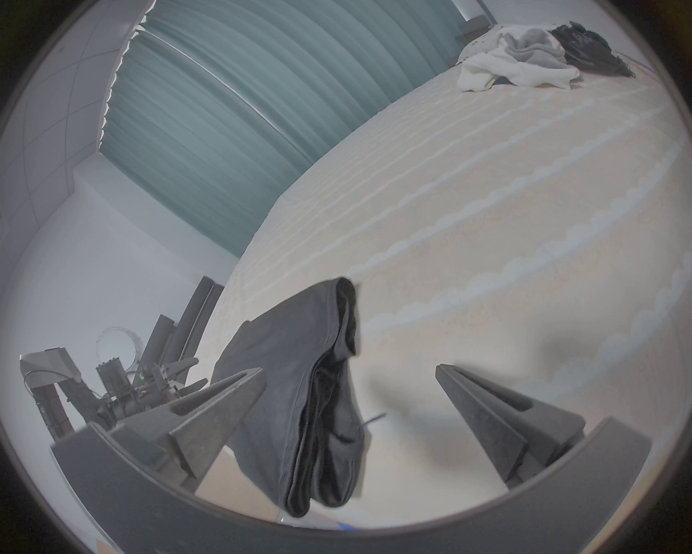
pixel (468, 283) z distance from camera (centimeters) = 12
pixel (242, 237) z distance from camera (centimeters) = 208
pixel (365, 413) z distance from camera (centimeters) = 12
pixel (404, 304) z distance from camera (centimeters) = 15
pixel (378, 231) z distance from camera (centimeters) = 23
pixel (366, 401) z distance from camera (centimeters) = 12
